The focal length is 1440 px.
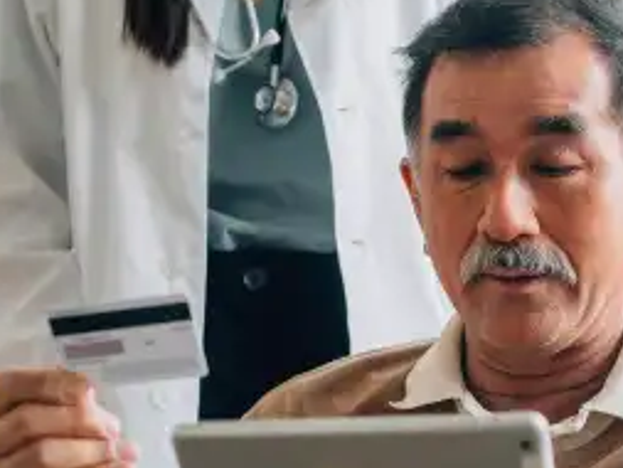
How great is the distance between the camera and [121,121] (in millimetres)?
1499

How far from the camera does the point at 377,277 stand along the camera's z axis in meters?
1.46

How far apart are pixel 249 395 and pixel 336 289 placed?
0.45 ft

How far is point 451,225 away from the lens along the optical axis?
102 centimetres

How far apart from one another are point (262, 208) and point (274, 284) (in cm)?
9

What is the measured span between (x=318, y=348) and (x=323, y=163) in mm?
186

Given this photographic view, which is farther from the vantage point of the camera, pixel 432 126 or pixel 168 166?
pixel 168 166

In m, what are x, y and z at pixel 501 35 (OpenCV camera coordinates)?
(0.13, -0.14, 1.02)

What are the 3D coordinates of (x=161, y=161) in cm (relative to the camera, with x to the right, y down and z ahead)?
(-15, -7, 148)

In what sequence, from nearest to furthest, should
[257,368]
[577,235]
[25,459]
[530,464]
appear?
[530,464], [25,459], [577,235], [257,368]

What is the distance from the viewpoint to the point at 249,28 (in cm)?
149

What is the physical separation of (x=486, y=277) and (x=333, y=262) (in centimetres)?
46

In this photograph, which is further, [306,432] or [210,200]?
[210,200]

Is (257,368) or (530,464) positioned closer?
(530,464)

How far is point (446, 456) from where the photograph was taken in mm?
686

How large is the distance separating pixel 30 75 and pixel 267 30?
26cm

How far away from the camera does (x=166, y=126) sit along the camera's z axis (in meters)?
1.47

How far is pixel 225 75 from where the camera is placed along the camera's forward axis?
1.48 metres

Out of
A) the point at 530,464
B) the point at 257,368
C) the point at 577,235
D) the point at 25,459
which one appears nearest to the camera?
the point at 530,464

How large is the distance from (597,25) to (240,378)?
22.2 inches

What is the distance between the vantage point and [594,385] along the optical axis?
1.05m

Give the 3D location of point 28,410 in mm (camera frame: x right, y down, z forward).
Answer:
(-159, 100, 825)

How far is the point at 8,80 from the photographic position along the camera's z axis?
153cm
